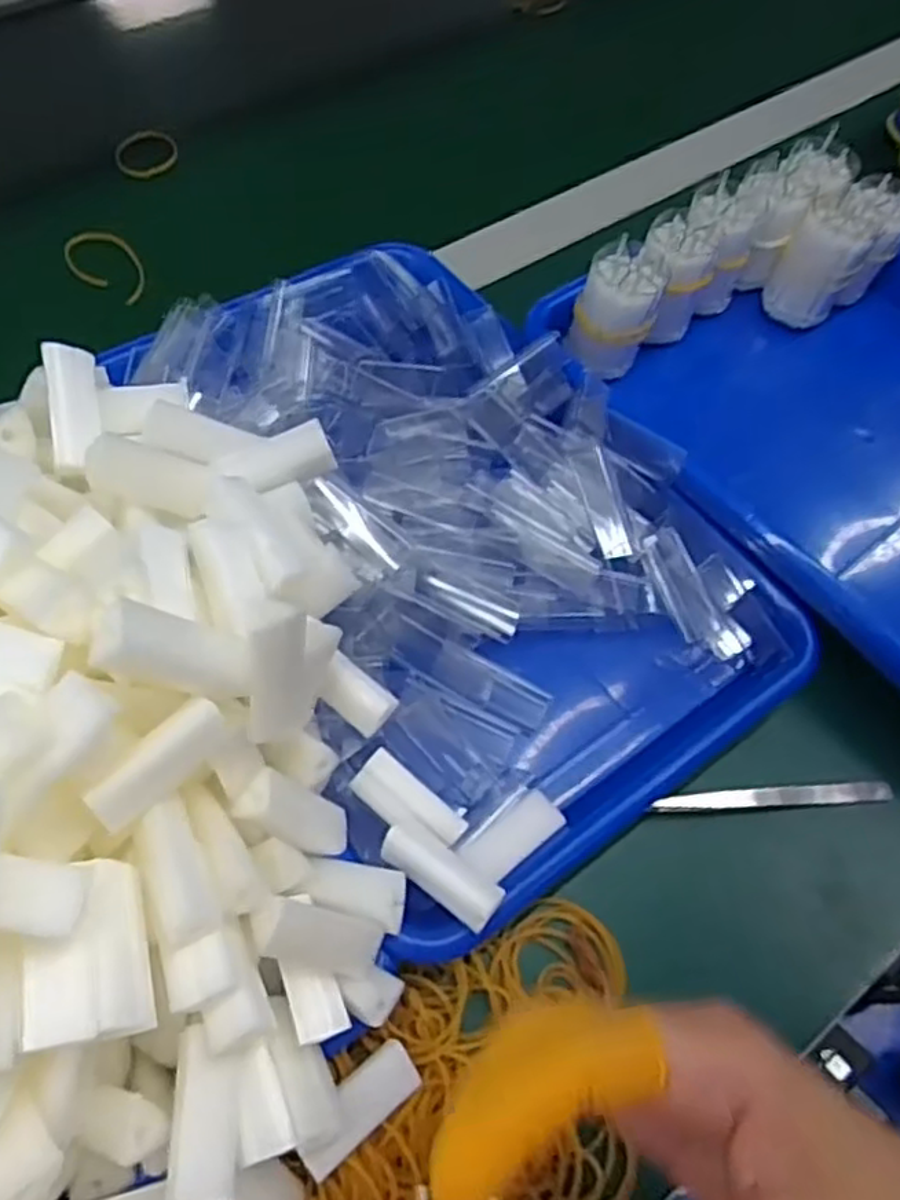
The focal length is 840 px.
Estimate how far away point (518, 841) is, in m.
0.335
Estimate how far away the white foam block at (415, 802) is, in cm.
32.9
